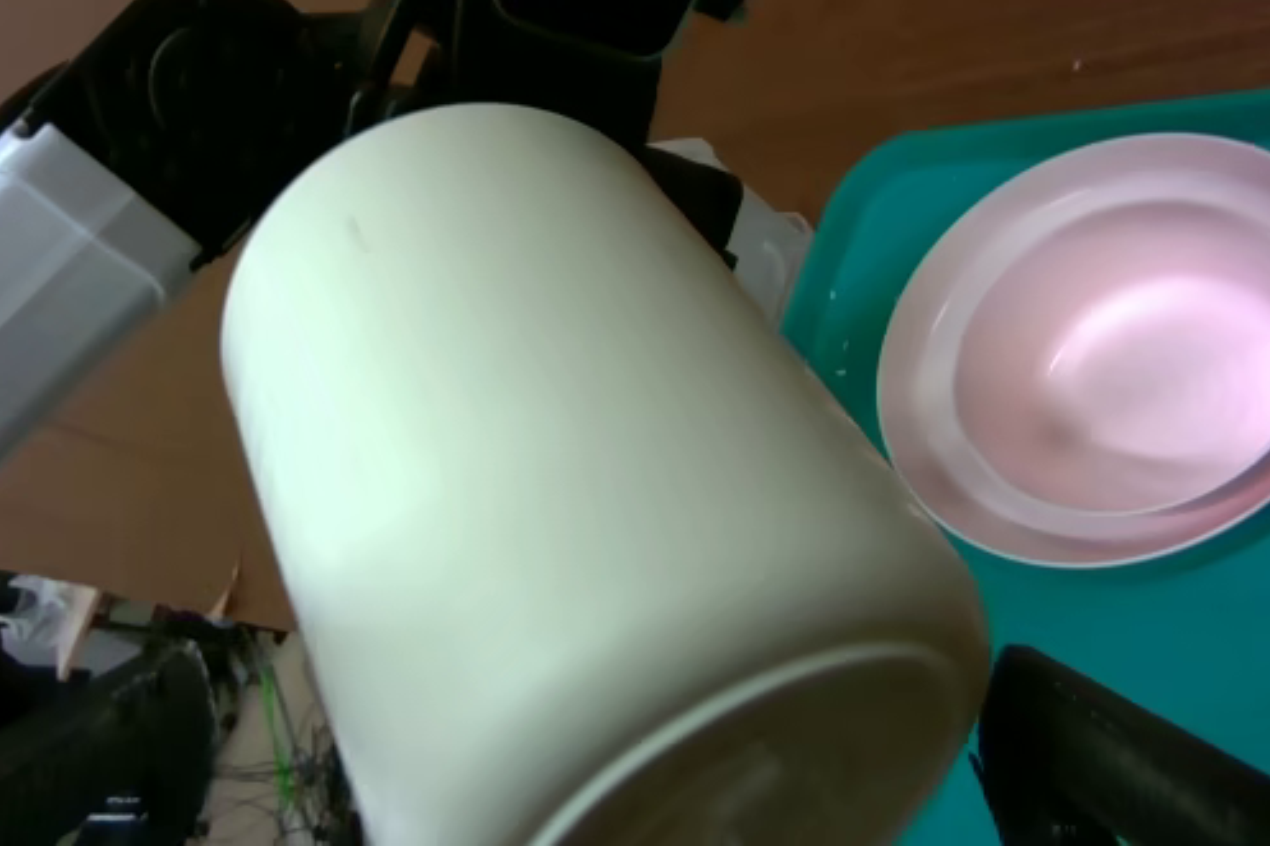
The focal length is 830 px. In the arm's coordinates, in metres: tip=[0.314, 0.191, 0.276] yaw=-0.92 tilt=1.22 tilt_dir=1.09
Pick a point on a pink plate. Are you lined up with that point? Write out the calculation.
Pink plate: at (1125, 361)
Going straight down, the gripper lands at: (591, 686)
Error right in the picture ~ 0.009 m
Error up in the picture ~ 0.168 m
Picture right, in the arm's axes = (cos(yaw), sin(yaw)) = (cos(-0.92), sin(-0.92)) = (0.606, -0.796)
Picture up, in the arm's axes = (-sin(yaw), cos(yaw)) = (0.796, 0.606)
Move = error right * picture right + error up * picture up = 0.009 * (0.606, -0.796) + 0.168 * (0.796, 0.606) = (0.139, 0.095) m
Target = tip + move = (0.314, 0.191) + (0.139, 0.095) = (0.453, 0.286) m
Distance to move = sqrt(0.139**2 + 0.095**2) = 0.168 m
Lined up (within 0.02 m)? 0.168 >= 0.02, so no
